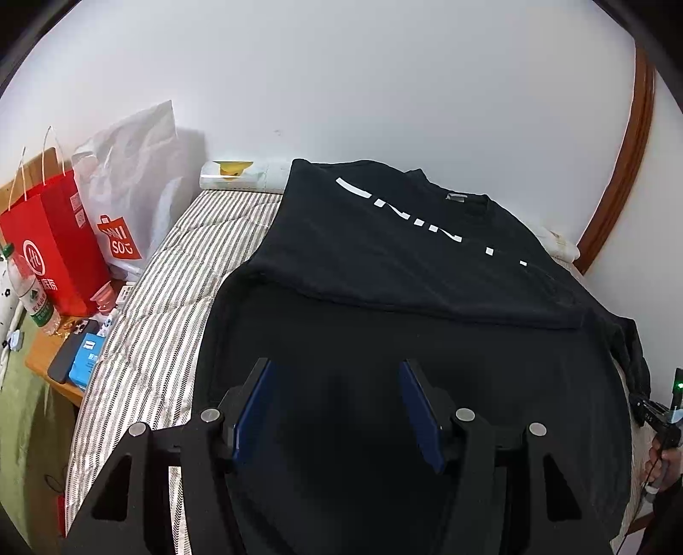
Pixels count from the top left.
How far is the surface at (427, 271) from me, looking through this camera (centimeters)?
30.4cm
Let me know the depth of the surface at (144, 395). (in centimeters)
15.8cm
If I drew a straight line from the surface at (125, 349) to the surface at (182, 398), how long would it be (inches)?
3.2in
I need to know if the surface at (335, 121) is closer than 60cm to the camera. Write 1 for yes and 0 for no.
1
